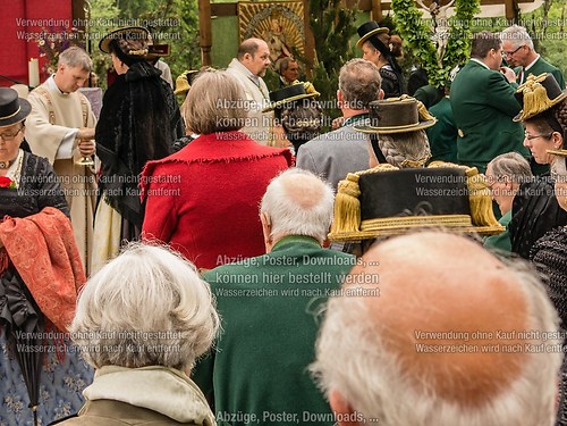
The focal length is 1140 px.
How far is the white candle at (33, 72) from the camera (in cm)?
1035.2
